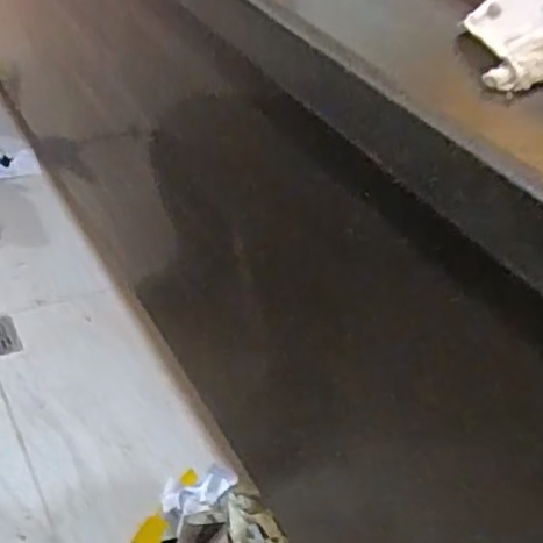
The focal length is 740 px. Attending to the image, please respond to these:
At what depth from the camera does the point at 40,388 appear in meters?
1.173

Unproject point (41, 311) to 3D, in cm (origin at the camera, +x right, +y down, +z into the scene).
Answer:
(-42.9, 7.1, 134.6)

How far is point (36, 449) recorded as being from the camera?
1074 mm

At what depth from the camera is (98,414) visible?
1.158m

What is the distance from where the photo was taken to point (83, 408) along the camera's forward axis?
1.159 meters

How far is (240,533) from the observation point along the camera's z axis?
34.77 inches

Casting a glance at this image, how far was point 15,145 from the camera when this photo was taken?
172.8cm

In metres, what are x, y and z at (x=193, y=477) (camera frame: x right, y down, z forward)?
(-0.108, 0.290, 1.014)

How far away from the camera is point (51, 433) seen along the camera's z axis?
1108 mm

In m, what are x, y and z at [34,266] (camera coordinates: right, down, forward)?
(-0.469, -0.011, 1.436)

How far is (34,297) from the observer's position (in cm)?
136.7

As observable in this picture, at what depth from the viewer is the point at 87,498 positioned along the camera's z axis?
40.17 inches

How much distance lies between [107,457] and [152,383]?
0.561 ft

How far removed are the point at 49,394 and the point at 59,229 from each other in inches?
18.22
